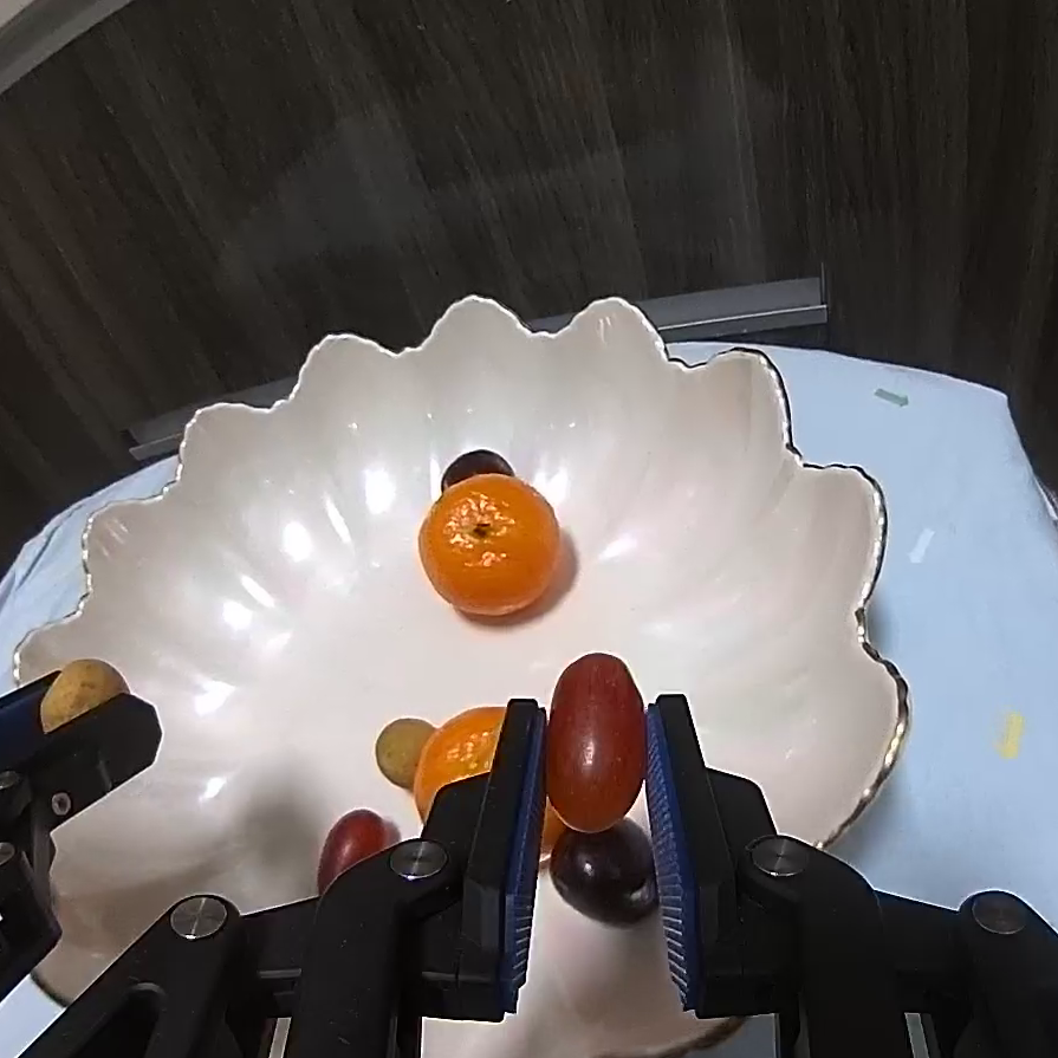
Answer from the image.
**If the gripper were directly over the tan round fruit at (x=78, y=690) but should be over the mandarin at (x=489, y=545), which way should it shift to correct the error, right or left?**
Right

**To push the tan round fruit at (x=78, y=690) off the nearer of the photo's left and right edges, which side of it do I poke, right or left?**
Right

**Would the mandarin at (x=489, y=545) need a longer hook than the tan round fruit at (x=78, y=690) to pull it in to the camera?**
Yes

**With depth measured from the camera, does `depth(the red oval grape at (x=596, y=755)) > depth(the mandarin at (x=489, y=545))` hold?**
No

